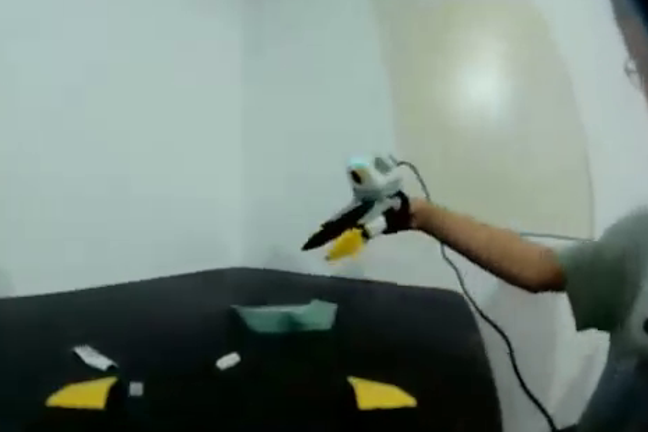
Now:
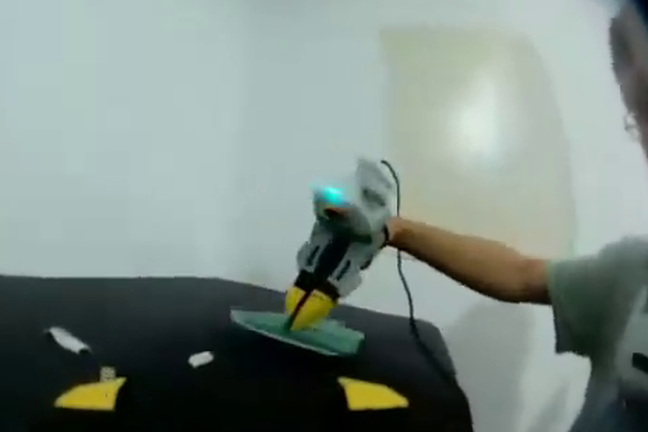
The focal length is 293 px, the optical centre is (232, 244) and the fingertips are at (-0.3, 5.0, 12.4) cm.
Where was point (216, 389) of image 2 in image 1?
[225, 389]
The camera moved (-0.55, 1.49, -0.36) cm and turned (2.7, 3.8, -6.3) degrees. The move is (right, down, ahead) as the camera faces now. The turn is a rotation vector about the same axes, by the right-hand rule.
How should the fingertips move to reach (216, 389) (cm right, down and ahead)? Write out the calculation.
Match in image 1: (225, 389)
Lens distortion: too large to triangulate
Depth by eye: about 21.7 cm
Right of the camera: about -1.3 cm
Down from the camera: about 11.7 cm
From the fingertips = (right, down, depth) - fingertips = (-1.3, 11.7, 21.7) - (-0.3, 5.0, 12.4) = (-1.0, 6.7, 9.3) cm
Between the fingers? no
